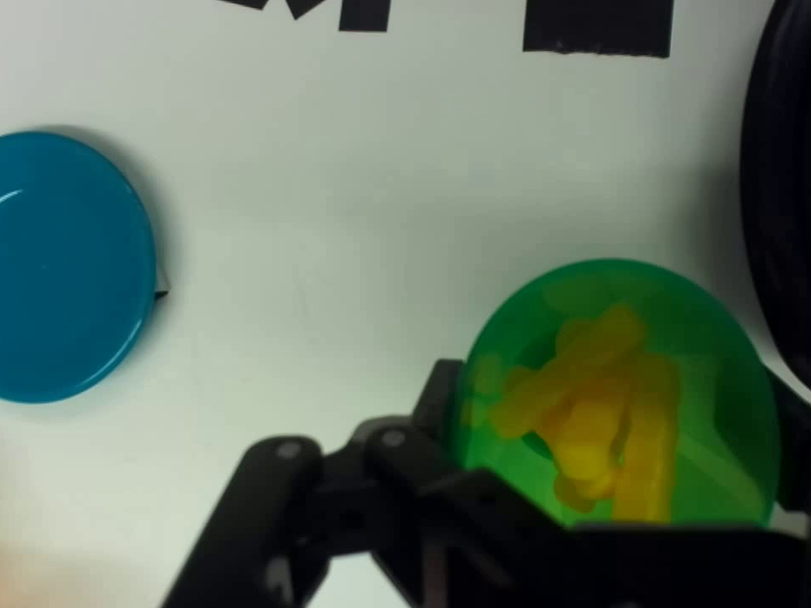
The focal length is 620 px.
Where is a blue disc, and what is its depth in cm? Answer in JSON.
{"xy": [37, 269], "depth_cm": 22.9}
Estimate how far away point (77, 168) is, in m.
0.225
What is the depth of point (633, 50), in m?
0.212
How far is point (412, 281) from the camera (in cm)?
22.0
